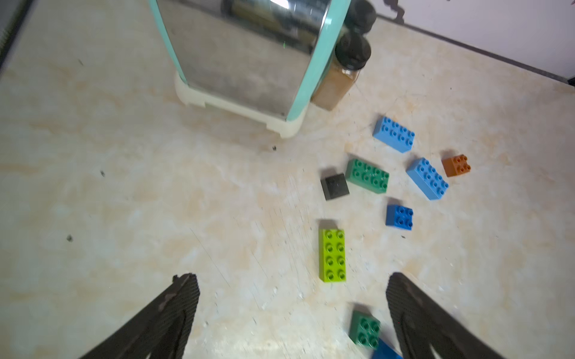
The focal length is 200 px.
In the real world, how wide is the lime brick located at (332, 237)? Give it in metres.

My estimate is 0.036 meters.

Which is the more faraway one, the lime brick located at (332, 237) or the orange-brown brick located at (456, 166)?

That's the orange-brown brick.

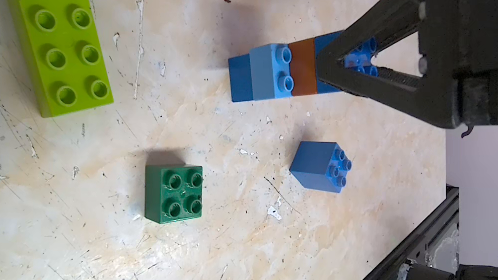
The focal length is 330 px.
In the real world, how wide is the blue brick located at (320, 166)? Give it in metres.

My estimate is 0.051 meters.

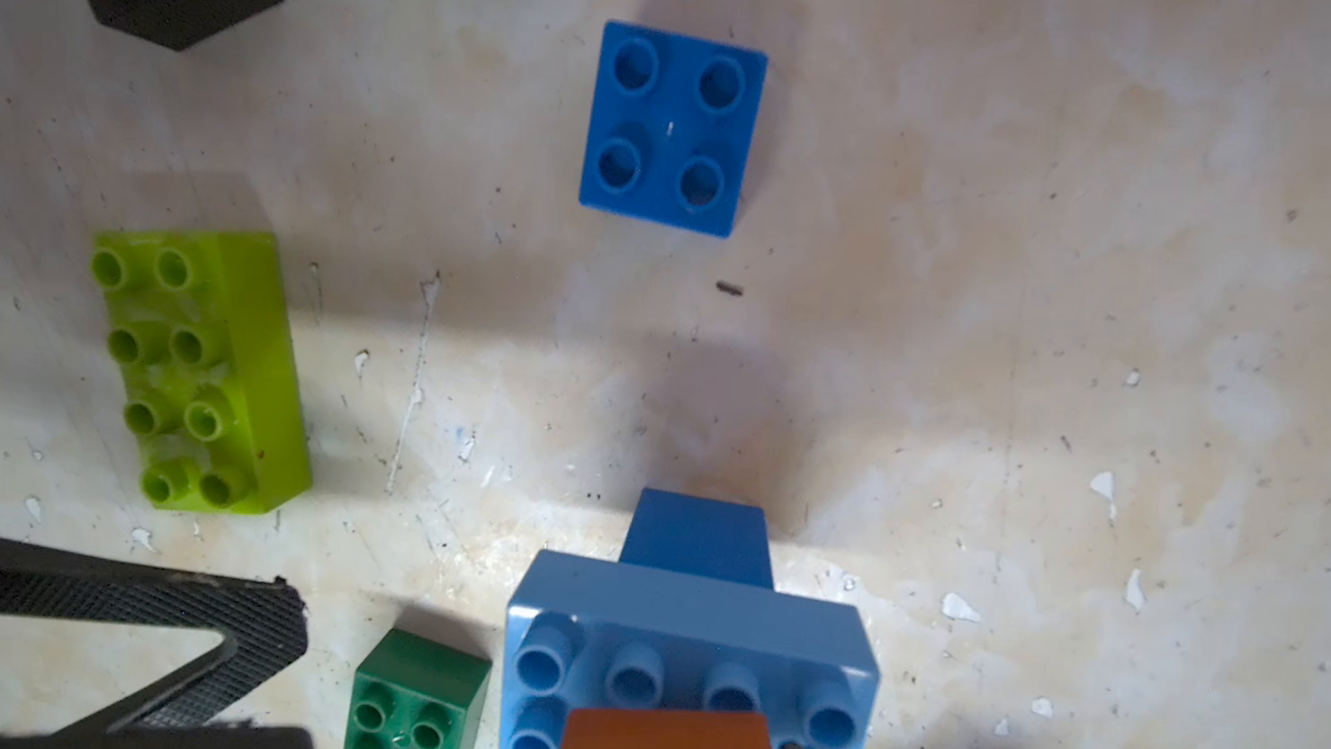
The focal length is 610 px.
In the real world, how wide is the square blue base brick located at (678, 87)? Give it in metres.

My estimate is 0.031 meters.

